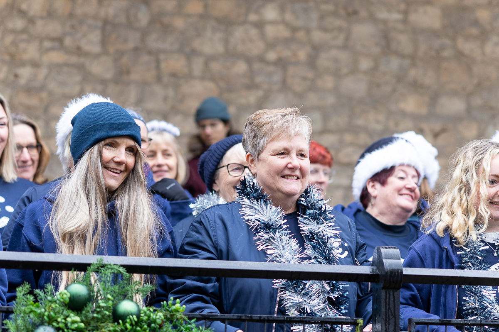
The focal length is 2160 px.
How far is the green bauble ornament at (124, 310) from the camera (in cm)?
509.2
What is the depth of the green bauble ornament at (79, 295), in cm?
508.2
